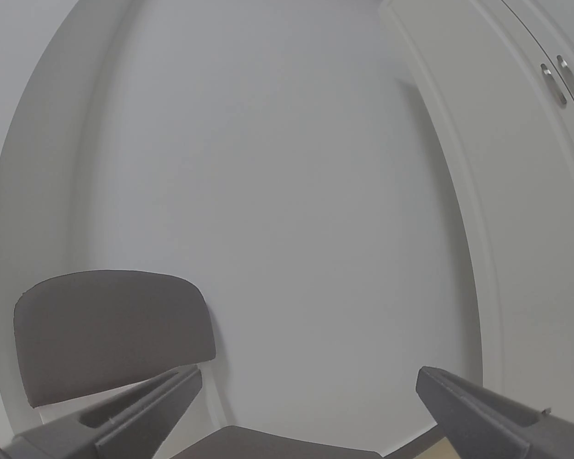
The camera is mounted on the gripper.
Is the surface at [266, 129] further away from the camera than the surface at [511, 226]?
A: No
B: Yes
B
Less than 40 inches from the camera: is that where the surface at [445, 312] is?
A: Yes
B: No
A
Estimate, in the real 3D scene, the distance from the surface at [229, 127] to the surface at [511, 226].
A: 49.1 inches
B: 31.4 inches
B
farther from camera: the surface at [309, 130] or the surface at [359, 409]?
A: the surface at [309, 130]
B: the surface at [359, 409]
A
